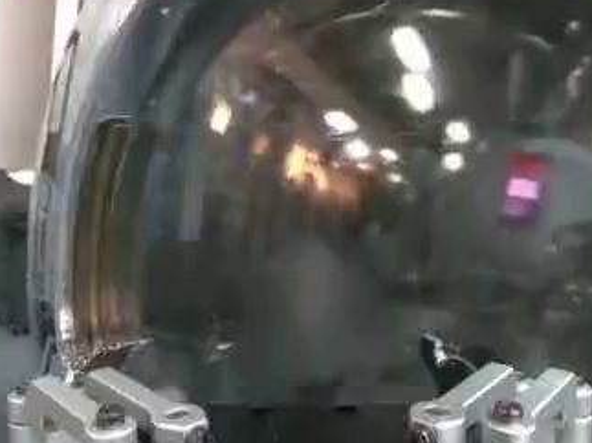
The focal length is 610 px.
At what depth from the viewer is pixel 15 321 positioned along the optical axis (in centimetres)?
161.2

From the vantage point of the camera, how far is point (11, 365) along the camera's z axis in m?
1.445

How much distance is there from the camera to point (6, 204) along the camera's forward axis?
1520mm

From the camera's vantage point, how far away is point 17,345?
1576mm
